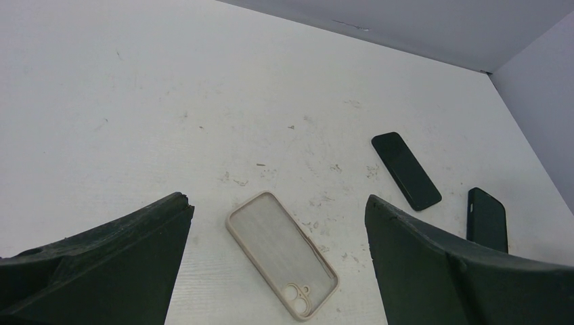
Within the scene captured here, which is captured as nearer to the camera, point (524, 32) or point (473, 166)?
point (473, 166)

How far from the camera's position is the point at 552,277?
44 millimetres

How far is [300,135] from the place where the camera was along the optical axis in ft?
1.517

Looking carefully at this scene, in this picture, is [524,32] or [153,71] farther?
[524,32]

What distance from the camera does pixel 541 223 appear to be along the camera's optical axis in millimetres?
577

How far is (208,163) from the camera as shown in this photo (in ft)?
1.255

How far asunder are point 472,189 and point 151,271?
586 mm

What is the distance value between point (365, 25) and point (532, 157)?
50.9 cm

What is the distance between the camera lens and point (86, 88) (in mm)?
372

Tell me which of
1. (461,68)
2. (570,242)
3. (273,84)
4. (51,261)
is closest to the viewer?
(51,261)

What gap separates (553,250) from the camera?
54.9cm

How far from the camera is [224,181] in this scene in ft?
1.241

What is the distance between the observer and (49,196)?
0.985 feet

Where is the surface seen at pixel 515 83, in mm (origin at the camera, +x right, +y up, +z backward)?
(645, 231, -810)

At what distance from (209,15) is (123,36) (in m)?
0.159

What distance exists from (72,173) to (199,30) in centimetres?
31.2

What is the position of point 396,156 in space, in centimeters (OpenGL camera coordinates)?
(19.3, 1.8, -50.8)

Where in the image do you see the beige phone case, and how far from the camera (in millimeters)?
(281, 251), 359 millimeters
